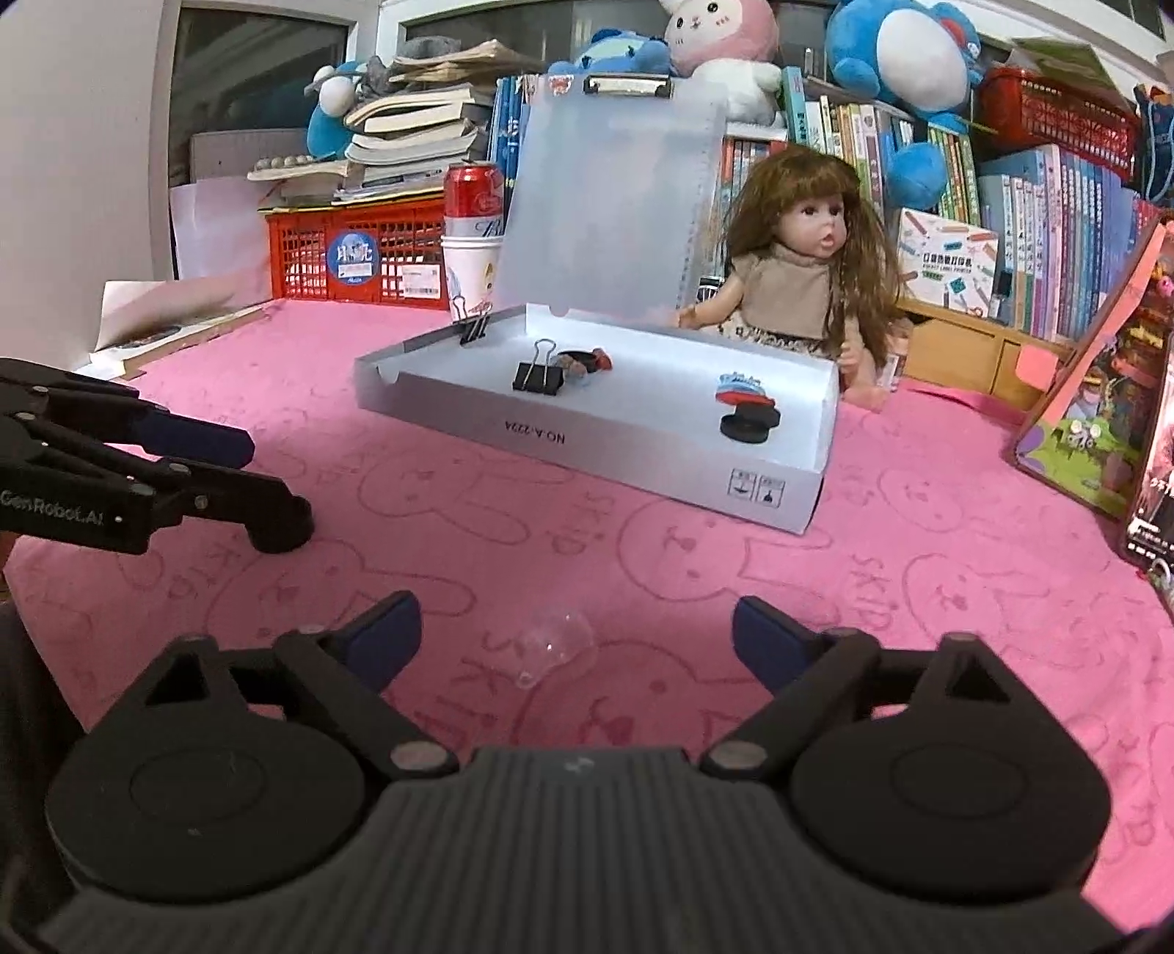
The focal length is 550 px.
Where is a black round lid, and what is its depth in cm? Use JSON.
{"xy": [739, 428], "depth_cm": 34.5}
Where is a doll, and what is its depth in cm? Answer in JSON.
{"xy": [813, 282], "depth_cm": 44.8}
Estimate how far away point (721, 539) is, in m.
0.25
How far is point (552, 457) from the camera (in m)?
0.30
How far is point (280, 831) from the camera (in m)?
0.04
